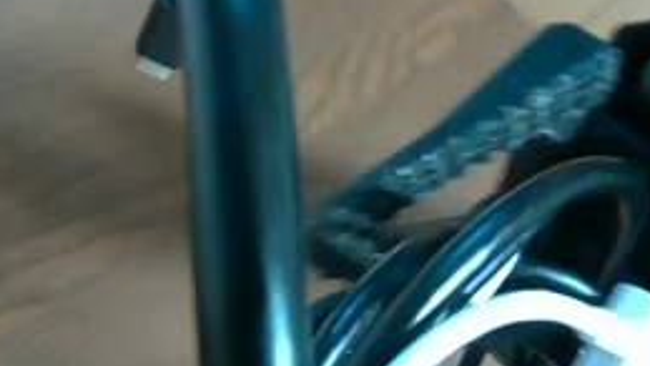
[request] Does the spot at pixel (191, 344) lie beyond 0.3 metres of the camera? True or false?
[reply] True
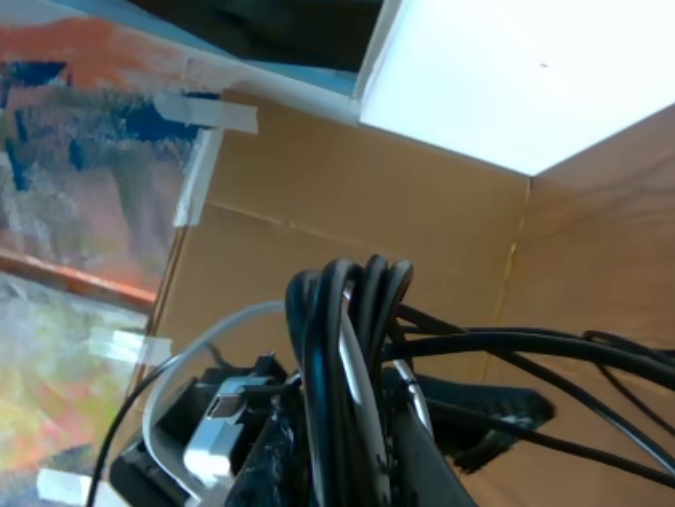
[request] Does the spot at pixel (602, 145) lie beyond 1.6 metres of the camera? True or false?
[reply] False
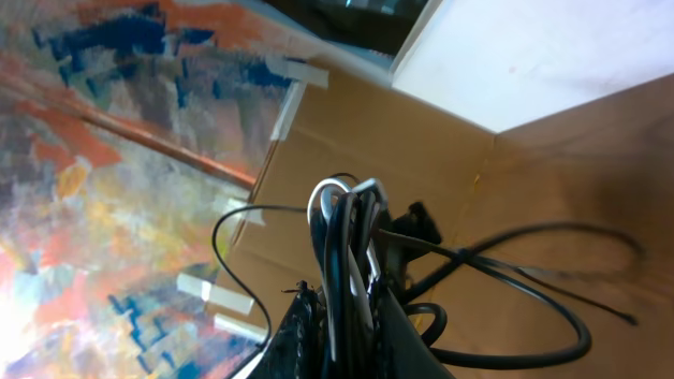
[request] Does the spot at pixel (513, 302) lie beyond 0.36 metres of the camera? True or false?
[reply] True
